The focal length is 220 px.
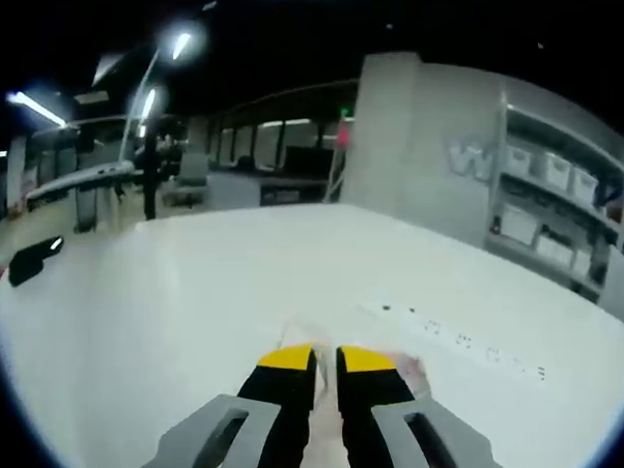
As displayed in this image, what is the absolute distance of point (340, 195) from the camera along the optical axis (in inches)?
117.27

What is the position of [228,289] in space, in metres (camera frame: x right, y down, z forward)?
(-0.098, 0.064, 0.239)

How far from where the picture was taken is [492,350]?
16.3 cm

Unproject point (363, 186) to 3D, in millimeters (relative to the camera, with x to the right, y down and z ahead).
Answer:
(664, -618, 2768)

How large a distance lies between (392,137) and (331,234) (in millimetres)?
2463

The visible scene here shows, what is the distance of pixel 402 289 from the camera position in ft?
0.971

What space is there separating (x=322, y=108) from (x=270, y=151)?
4.402ft

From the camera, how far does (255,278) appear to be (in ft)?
0.898

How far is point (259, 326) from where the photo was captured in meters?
0.189

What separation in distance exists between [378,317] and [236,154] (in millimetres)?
4961

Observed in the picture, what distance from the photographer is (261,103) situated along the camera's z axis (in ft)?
12.798

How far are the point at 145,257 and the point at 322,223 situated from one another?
45.4cm

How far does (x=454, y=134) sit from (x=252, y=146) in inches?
145.81

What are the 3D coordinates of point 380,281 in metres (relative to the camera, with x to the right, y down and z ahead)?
(0.104, 0.071, 0.315)

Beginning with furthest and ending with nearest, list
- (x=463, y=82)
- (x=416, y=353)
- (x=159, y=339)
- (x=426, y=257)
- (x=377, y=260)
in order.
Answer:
(x=463, y=82) > (x=426, y=257) > (x=377, y=260) > (x=416, y=353) > (x=159, y=339)

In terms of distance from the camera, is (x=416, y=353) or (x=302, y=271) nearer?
(x=416, y=353)

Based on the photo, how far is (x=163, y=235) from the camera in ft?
1.159

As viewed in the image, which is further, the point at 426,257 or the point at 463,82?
the point at 463,82

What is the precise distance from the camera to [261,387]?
6.5 cm

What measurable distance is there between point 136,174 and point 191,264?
0.320 m

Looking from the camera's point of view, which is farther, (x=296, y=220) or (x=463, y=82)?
(x=463, y=82)

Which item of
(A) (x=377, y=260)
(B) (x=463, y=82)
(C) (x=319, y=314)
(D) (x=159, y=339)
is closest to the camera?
(D) (x=159, y=339)

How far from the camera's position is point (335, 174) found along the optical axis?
286.0 cm
